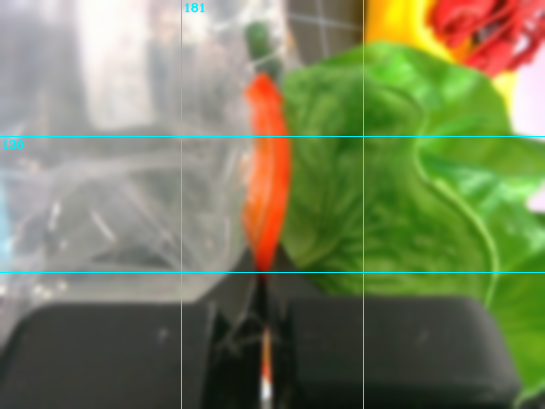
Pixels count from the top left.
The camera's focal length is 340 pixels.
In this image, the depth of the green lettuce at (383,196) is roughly 105 millimetres.
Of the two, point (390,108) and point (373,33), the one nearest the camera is point (390,108).
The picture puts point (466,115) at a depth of 105 millimetres.
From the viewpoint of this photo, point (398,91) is 100 millimetres away.
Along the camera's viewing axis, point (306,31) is 271 millimetres out.
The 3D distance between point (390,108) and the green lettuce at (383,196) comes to 27 millimetres.
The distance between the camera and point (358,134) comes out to 108 millimetres.
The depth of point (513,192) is 100 millimetres.
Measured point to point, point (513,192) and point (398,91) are 47 millimetres apart.
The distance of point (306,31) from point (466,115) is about 204 millimetres.
